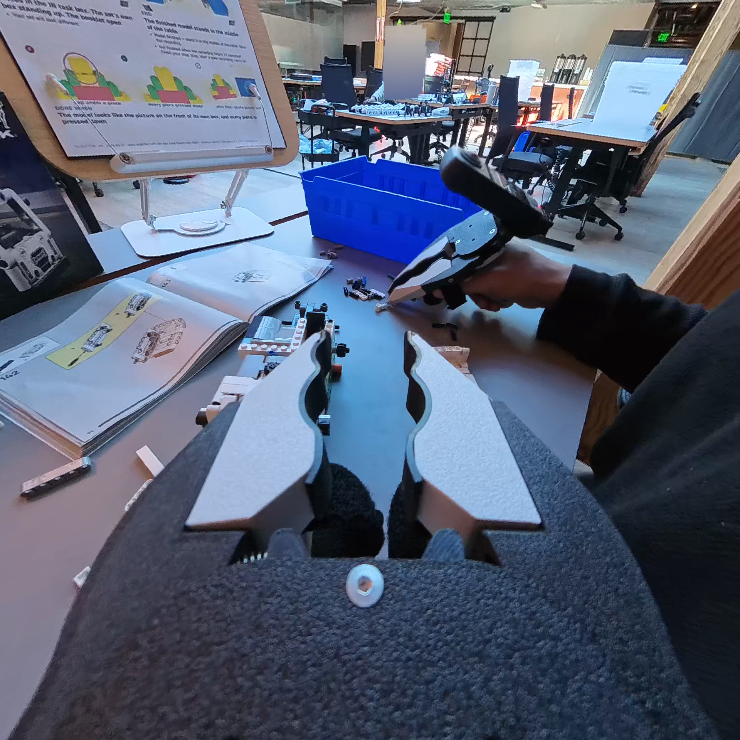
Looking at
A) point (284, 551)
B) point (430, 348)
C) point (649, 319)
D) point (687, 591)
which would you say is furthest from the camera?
point (649, 319)

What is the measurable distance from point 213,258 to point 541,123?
9.851 feet

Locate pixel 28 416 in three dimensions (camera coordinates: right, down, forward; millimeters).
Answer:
(-283, 39, 258)

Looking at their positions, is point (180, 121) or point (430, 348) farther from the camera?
point (180, 121)

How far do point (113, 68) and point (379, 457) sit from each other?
0.545 meters

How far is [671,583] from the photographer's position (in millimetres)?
164

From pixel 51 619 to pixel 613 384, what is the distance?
100.8cm

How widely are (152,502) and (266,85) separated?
63.2cm

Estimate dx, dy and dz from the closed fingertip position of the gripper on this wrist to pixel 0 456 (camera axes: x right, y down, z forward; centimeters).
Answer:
(-27.9, 8.0, 8.2)

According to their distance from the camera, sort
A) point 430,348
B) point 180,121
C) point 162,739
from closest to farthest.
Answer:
point 162,739, point 430,348, point 180,121

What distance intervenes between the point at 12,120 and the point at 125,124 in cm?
10.2

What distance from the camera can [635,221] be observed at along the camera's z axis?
10.751ft

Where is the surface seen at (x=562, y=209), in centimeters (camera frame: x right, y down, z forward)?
(177.2, -148.1, 286.4)

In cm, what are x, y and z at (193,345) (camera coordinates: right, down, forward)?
(-17.9, -2.4, 31.4)

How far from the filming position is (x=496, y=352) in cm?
36.3

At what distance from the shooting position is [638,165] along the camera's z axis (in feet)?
8.380

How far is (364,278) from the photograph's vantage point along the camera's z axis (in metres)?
0.461

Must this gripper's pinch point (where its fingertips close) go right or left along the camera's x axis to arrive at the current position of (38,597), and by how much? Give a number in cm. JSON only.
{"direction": "left", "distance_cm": 18.8}

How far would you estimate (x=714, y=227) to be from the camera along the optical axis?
55.4cm

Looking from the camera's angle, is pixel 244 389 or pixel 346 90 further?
pixel 346 90

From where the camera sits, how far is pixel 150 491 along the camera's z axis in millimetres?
68

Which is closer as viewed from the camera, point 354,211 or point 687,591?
point 687,591

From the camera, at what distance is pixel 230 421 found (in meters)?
0.087

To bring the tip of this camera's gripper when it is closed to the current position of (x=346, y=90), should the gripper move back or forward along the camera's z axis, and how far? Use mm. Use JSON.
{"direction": "forward", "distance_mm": 3075}

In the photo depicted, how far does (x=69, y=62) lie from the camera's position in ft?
1.139

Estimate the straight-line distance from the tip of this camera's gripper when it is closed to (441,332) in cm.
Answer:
25.1

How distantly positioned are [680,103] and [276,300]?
17.827 feet
